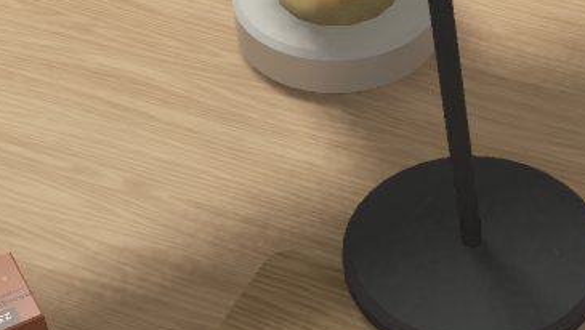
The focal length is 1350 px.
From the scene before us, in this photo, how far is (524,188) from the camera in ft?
2.548

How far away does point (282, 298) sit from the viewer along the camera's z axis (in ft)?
2.470

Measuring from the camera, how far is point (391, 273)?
73.7 cm

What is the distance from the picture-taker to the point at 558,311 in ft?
2.330

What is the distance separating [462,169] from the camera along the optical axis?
714 millimetres

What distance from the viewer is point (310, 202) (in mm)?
804

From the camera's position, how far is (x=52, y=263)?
78.3 centimetres

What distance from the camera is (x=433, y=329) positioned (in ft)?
2.322
